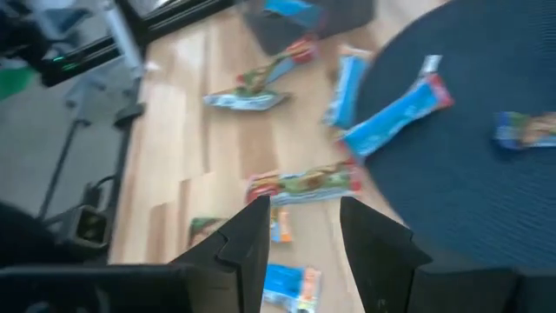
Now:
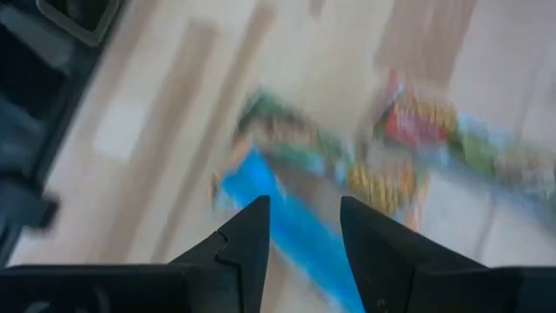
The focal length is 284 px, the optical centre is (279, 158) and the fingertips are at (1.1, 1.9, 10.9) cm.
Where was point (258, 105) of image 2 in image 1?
[195, 225]
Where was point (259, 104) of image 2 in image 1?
[196, 224]
